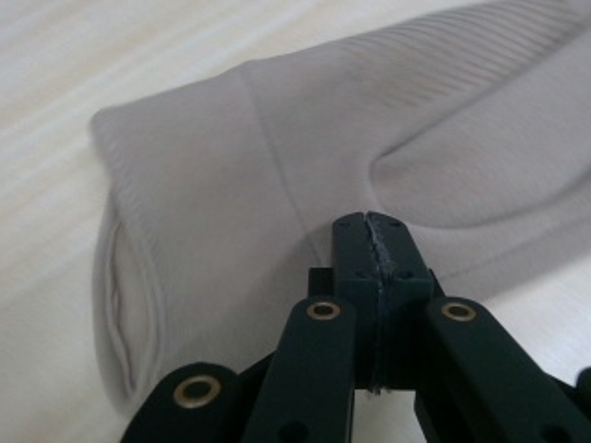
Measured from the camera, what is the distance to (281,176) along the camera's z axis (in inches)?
4.40

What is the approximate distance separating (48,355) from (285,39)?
124 mm

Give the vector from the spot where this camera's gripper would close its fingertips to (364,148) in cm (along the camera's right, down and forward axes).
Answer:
(0.0, -2.8, 0.1)

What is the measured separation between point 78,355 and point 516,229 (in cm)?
13.0

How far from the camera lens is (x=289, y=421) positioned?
49 mm

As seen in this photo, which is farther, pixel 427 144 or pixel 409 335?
pixel 427 144

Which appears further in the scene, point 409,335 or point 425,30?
point 425,30

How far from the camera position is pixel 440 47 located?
136 mm

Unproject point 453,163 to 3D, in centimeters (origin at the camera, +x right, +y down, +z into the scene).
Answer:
(4.6, -1.7, 11.3)

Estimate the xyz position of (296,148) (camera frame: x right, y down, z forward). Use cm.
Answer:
(0.1, -2.1, 11.5)

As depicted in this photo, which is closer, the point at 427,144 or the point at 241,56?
the point at 427,144

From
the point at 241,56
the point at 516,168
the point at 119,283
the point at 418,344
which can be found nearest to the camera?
the point at 418,344

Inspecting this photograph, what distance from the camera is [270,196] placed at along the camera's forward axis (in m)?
0.11

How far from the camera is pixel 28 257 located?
12.5 cm

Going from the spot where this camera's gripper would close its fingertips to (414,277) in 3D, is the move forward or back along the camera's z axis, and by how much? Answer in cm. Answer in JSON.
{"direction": "back", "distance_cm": 3.6}

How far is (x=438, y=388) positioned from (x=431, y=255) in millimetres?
36

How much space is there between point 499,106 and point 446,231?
5.9 cm

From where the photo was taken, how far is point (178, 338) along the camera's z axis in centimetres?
9.6

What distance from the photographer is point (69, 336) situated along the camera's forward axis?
117 millimetres

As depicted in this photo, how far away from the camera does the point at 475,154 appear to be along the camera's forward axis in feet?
0.41

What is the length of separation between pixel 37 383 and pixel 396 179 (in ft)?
0.37

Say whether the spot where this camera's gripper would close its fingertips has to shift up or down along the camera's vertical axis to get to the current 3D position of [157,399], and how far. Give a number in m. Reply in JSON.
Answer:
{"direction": "down", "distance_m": 0.017}

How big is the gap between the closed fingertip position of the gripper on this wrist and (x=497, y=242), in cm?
4.1

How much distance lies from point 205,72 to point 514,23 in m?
0.11

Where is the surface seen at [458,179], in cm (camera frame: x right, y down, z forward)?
(4.8, -1.2, 11.2)

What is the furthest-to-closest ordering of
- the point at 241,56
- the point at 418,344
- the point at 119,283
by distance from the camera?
the point at 241,56 → the point at 119,283 → the point at 418,344

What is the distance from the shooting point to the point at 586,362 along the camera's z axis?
0.334 ft
